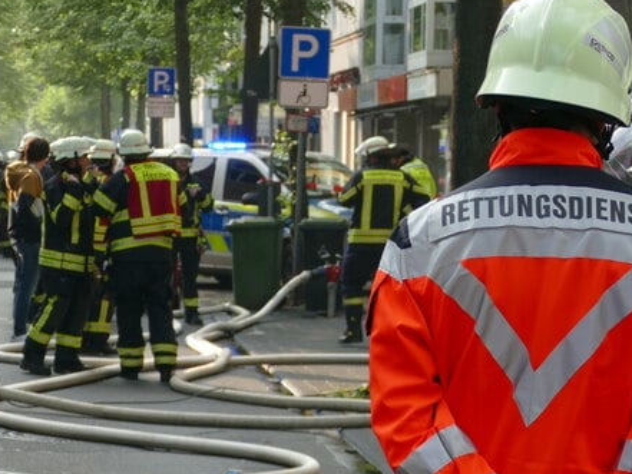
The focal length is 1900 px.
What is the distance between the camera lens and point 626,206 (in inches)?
134

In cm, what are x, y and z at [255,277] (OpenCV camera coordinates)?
(-68, 46, 2179)

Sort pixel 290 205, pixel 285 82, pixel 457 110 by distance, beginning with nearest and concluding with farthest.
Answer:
1. pixel 457 110
2. pixel 285 82
3. pixel 290 205

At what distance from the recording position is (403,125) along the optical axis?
153 ft

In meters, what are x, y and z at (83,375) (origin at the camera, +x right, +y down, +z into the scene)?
(-1.69, 1.01, 13.94)

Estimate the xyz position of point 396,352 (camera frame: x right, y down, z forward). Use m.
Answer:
(0.14, 0.20, 3.32)

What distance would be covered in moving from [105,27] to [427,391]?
136 ft

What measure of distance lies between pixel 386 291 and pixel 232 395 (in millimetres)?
9786

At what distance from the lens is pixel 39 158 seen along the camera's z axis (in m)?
18.1

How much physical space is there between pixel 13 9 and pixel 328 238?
149 ft

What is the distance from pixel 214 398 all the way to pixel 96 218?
6.78 ft

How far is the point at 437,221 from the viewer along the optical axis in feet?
11.1

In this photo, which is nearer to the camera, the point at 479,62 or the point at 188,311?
the point at 479,62

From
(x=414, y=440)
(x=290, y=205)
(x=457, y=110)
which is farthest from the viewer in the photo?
(x=290, y=205)

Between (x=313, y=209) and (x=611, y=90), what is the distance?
71.6 feet

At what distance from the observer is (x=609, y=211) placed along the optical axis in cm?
339

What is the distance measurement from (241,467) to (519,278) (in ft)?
25.1

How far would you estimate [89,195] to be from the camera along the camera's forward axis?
49.6 ft

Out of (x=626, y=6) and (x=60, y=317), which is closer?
(x=60, y=317)

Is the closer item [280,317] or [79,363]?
[79,363]

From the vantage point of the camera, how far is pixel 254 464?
1091cm

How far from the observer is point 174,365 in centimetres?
1452

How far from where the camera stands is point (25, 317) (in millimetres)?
18406
